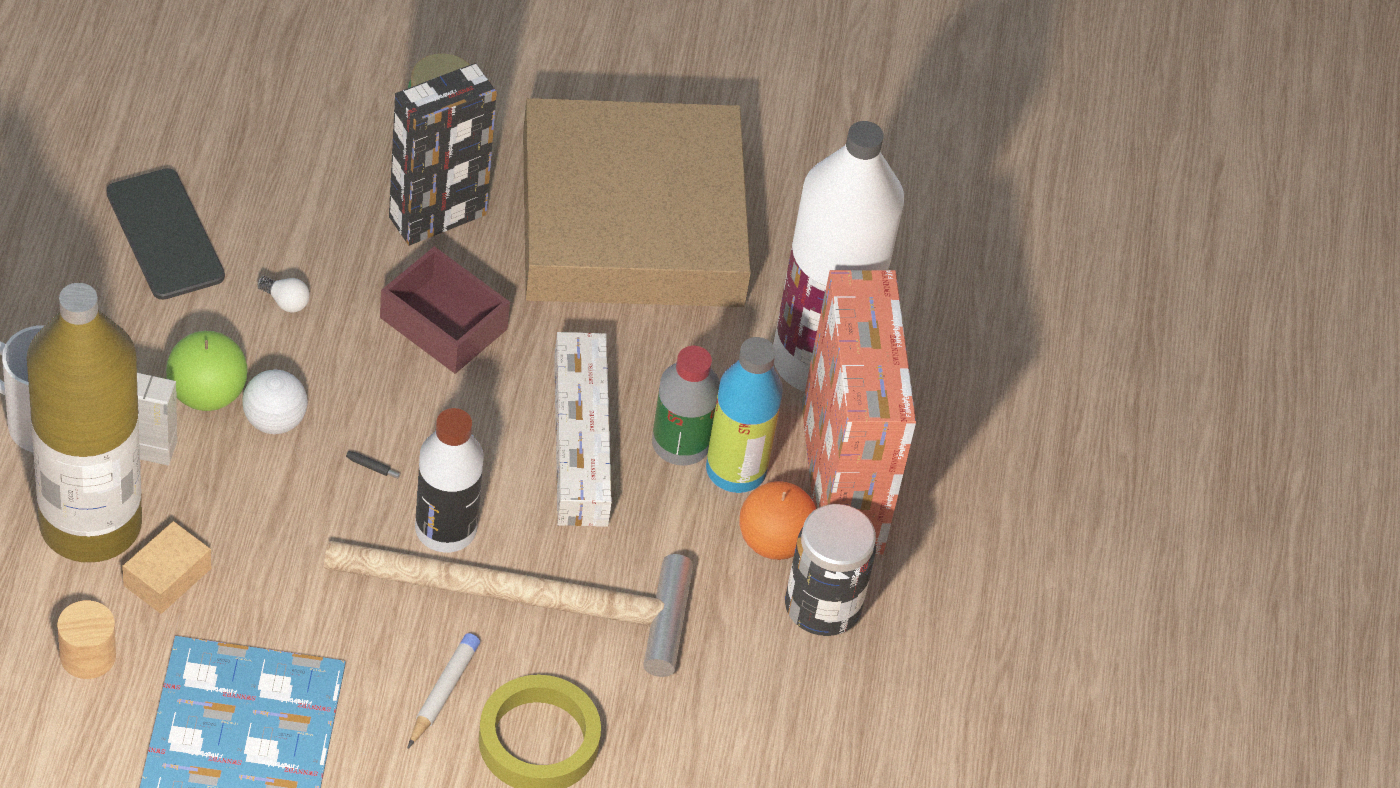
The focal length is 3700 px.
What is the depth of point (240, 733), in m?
3.07
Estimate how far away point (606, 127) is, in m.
3.45
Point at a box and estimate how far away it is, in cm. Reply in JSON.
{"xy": [441, 153], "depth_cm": 332.8}
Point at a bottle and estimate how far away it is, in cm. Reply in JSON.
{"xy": [85, 430], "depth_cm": 301.6}
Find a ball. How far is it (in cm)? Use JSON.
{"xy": [274, 401], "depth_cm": 322.6}
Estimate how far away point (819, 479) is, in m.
3.24
